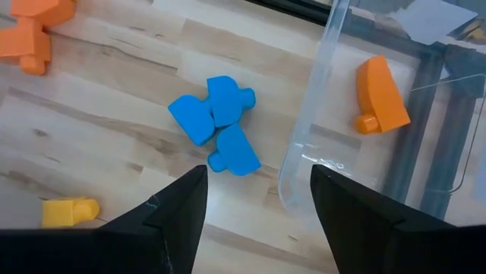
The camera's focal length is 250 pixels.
1. The small yellow block near 66,211: how far in front of the fingers, along the direction the hand points? Roughly is fine. Reply in plain English.
The fingertips would draw even with the small yellow block near 66,211 after a forward move of 16 cm.
2. The long blue block near 228,100: how far in front of the fingers, along the direction the hand points? Roughly is fine. Reply in plain English.
The fingertips would draw even with the long blue block near 228,100 after a forward move of 22 cm.
3. The orange block near 383,117: how far in front of the fingers, along the direction the hand points? Roughly is fine. Reply in plain English.
The fingertips would draw even with the orange block near 383,117 after a forward move of 21 cm.
4. how do i move the hand so it points straight at the small yellow block near 66,211, left/right and up/down
Roughly is fine. Reply in plain English.
To aim the arm at the small yellow block near 66,211, jog it 23 cm to the left and 14 cm down.
5. In order to align with the orange block near 383,117, should the arm translate left or right? Reply in plain English.
Relative to my fingers, the orange block near 383,117 is on my right.
